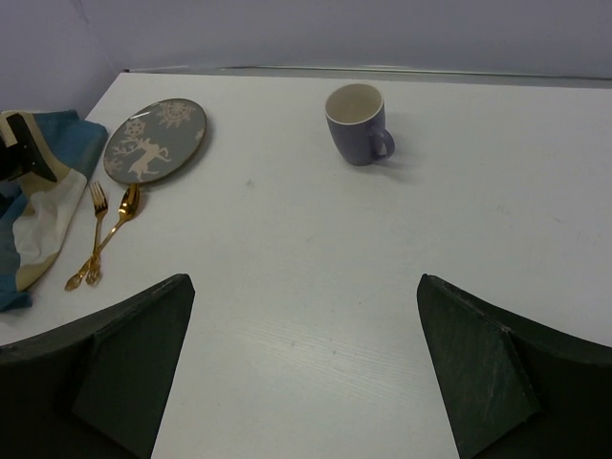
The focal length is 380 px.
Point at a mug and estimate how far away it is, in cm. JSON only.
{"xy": [356, 105], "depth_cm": 52.4}
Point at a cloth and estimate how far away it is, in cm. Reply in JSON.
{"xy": [36, 206], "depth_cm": 67.1}
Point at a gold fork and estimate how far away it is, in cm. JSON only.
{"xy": [98, 198], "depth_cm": 68.0}
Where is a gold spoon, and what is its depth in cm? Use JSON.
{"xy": [130, 201], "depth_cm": 63.2}
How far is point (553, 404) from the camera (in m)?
0.066
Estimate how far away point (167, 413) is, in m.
0.456
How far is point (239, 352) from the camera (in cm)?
47.3
